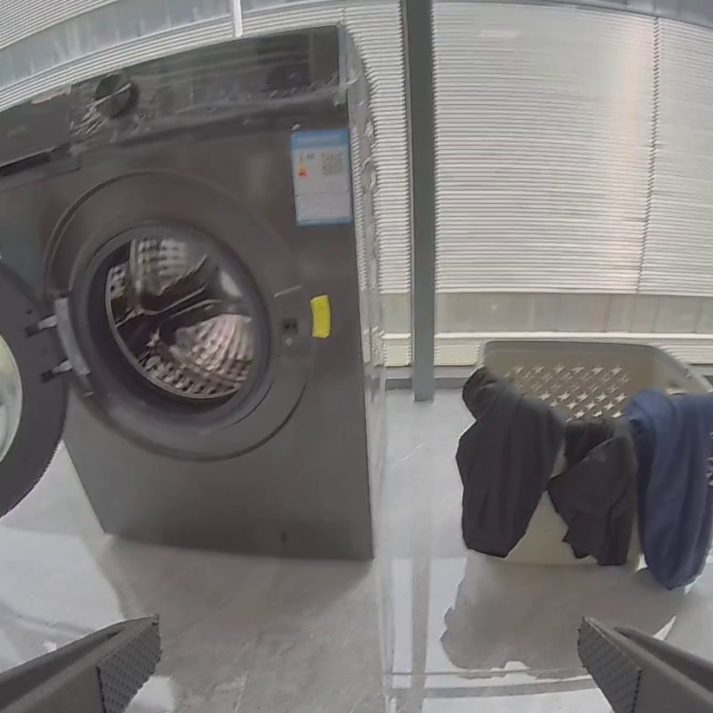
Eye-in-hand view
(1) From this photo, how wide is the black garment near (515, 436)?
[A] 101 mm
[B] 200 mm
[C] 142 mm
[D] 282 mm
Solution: C
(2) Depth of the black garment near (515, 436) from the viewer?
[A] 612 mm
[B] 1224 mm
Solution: A
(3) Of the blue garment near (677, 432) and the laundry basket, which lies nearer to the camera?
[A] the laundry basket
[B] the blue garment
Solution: B
